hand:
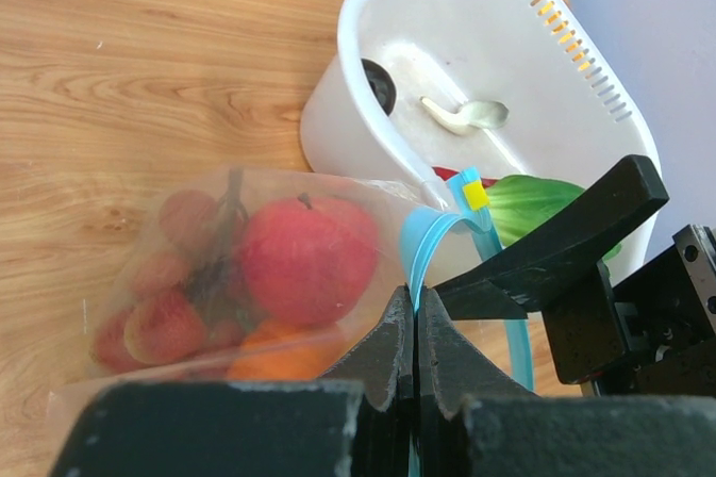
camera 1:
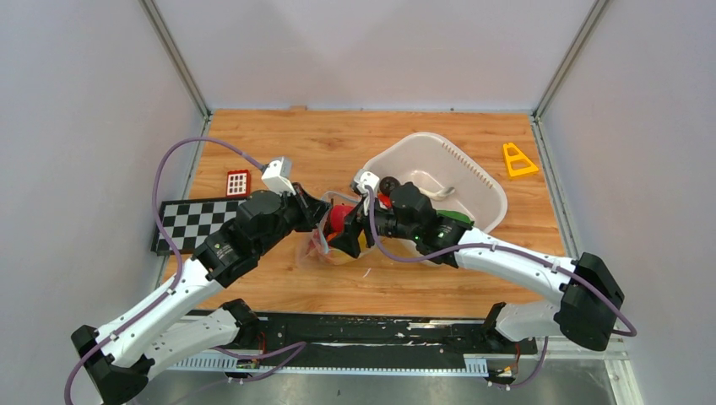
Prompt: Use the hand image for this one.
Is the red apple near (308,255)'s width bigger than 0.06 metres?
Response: Yes.

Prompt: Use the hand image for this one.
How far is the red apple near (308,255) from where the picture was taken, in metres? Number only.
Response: 0.237

